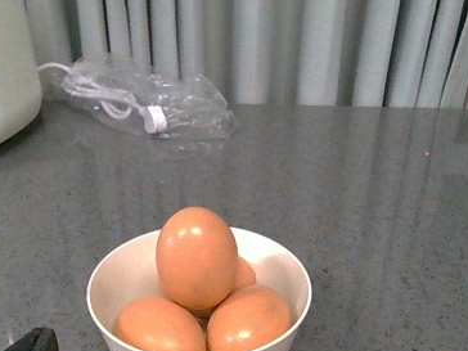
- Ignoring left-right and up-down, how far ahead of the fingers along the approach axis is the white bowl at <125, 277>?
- 17.3 centimeters
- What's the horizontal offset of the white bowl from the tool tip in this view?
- left 6.2 centimeters
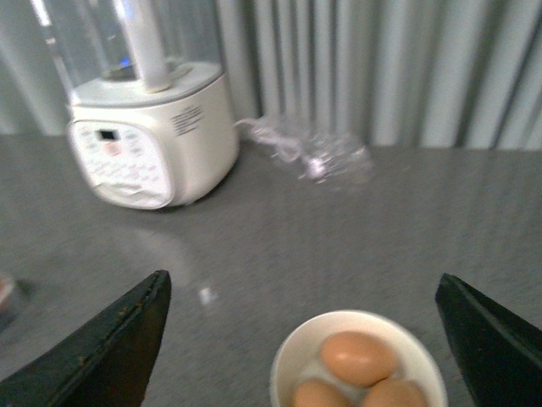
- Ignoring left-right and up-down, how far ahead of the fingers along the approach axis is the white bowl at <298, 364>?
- 9.7 centimeters
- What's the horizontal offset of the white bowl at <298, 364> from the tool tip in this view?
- right 1.4 centimeters
